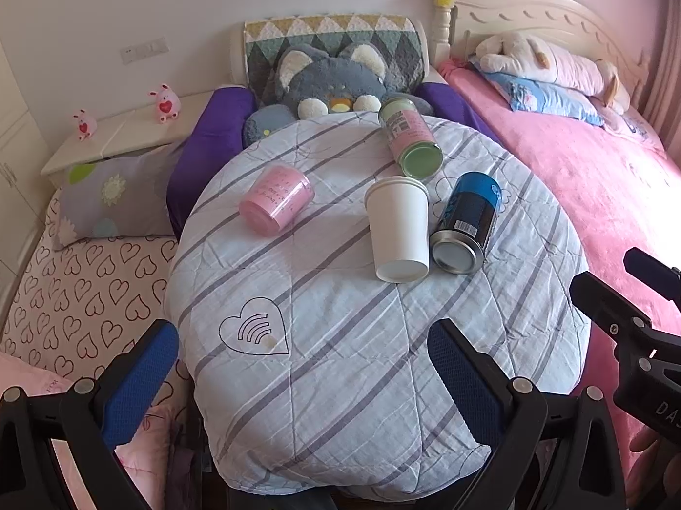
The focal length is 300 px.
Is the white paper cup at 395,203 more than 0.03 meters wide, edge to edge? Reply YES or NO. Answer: YES
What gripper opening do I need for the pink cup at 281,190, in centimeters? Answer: approximately 8.1 centimeters
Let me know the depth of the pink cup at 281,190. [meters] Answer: approximately 0.320 meters
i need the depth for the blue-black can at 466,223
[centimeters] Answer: approximately 26.1 centimeters
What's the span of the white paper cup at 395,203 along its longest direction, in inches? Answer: approximately 4.2 inches
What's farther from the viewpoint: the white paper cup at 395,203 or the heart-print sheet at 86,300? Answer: the heart-print sheet
